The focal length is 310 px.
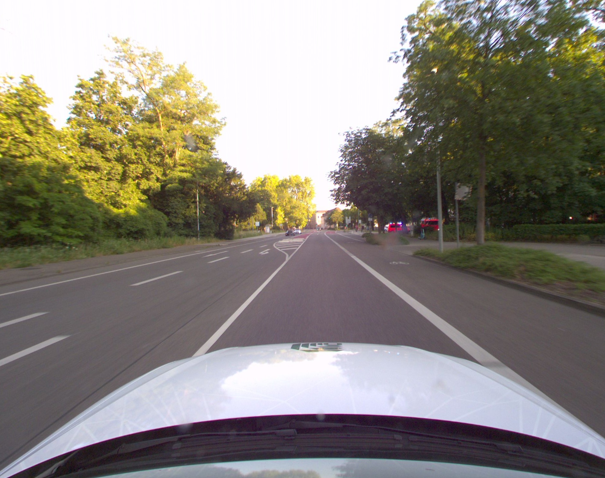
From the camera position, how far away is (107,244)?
2215 cm

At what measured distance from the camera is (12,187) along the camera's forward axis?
699 inches

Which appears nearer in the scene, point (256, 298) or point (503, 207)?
point (256, 298)

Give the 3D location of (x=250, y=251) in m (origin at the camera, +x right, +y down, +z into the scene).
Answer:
(-3.55, 0.84, 21.67)

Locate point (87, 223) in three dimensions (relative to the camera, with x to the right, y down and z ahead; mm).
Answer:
(-13258, -953, 19705)

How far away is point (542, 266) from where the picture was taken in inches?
309

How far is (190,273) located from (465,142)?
36.1 ft

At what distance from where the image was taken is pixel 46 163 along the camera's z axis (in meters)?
19.2

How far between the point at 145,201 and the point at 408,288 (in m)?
32.4

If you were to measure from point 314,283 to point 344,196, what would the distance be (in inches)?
912

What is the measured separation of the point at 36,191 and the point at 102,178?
13684 millimetres

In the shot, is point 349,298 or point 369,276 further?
point 369,276

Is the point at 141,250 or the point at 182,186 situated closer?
the point at 141,250

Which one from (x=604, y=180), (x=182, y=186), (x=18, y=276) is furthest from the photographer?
(x=182, y=186)

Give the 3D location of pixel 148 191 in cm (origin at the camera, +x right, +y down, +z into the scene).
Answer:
(-1664, -515, 3429)

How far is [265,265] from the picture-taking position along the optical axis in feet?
42.5

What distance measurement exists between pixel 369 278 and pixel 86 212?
822 inches

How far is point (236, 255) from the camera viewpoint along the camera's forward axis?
61.6ft

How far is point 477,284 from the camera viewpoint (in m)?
8.09

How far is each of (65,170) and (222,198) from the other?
73.3 ft

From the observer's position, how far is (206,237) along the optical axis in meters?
39.6

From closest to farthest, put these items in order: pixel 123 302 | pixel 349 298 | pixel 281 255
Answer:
pixel 349 298 < pixel 123 302 < pixel 281 255

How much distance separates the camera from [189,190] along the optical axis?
35014 millimetres
